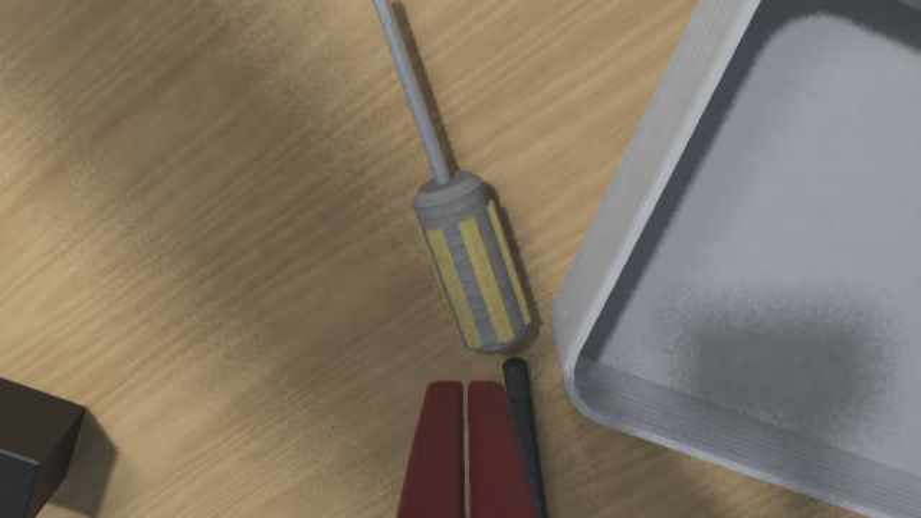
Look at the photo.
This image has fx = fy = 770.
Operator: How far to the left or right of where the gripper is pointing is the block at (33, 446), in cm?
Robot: 13.5 centimetres to the left.
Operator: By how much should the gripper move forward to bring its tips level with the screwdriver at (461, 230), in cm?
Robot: Around 8.8 centimetres to go.
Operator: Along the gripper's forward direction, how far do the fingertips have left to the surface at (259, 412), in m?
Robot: Approx. 0.110 metres.
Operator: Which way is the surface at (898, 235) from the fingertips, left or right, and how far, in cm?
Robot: Close to 13.6 centimetres to the right.
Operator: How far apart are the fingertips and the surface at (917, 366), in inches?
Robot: That's about 7.6 inches.
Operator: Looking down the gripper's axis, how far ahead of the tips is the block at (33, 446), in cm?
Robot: Around 8.4 centimetres to go.
